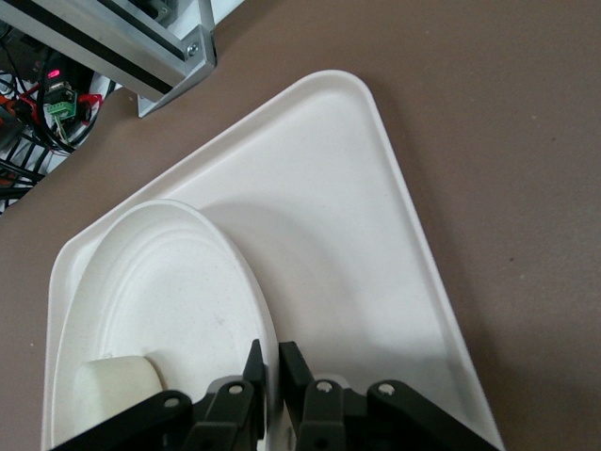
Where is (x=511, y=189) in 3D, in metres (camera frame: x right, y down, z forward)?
(0.085, -0.014, 0.145)

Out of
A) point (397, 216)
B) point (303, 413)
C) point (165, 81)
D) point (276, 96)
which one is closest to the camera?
point (303, 413)

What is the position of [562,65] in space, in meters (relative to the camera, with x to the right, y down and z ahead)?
(0.106, -0.065, 0.146)

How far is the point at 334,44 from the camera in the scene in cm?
21.3

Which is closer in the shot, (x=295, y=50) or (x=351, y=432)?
(x=351, y=432)

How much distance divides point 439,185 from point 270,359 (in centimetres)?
10.3

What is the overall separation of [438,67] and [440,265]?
0.096 m

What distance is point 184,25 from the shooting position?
29.3 centimetres

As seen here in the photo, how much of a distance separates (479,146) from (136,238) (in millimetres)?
199

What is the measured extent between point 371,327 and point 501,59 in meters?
0.131

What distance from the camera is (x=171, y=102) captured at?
11.28 inches

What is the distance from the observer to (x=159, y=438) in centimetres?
10.1

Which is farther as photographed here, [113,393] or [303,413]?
[113,393]

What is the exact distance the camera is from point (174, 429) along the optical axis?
0.104 m

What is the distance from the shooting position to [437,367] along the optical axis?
14.2cm

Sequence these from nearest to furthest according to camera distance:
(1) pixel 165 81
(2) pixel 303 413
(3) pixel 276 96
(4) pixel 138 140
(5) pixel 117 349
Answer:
(2) pixel 303 413 → (3) pixel 276 96 → (5) pixel 117 349 → (1) pixel 165 81 → (4) pixel 138 140

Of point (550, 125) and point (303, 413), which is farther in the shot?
point (550, 125)

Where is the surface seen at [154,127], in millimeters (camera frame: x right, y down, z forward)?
(-117, -78, 291)

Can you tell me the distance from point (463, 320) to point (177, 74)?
0.818 feet

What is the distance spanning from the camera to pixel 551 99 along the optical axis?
0.145 metres

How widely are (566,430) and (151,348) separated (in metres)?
0.208

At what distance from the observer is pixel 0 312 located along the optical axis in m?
0.378

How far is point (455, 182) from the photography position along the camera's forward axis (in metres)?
0.158
